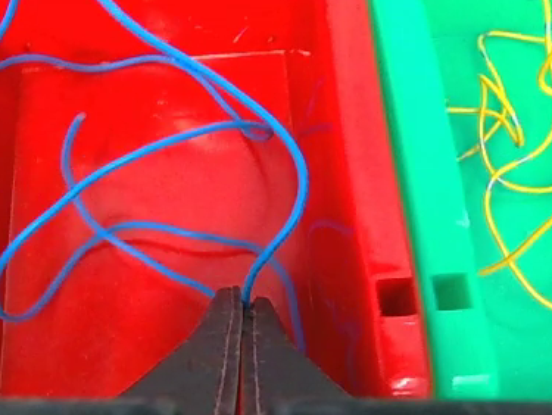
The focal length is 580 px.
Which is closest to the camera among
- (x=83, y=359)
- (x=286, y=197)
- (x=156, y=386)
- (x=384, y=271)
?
(x=156, y=386)

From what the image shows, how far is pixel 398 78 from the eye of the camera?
128 mm

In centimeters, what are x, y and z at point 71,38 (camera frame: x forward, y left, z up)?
(20.1, 7.1, 5.9)

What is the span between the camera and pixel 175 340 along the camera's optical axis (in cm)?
17.2

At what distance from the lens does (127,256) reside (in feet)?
0.60

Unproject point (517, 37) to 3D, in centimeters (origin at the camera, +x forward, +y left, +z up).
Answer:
(21.6, -8.8, 6.2)

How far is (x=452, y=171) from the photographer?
4.71 inches

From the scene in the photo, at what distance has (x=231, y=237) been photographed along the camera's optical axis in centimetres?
18.5

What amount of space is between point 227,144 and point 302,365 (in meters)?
0.12

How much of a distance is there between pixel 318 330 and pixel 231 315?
0.04 meters

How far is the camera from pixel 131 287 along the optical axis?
17.9cm

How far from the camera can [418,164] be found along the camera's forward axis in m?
0.12

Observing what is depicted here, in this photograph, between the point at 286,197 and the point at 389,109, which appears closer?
the point at 389,109

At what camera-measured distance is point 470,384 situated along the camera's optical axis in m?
0.10

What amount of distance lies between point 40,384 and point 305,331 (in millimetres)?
81

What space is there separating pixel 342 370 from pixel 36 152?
0.13m

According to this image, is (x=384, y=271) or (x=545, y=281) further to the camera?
(x=545, y=281)

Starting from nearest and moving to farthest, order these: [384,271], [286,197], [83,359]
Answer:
[384,271] < [83,359] < [286,197]

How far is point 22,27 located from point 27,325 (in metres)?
0.10

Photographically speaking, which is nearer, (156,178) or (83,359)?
(83,359)

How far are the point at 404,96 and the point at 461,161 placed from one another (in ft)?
0.26

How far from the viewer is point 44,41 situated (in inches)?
7.93

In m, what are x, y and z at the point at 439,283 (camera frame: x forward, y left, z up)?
(0.110, -0.031, -0.015)
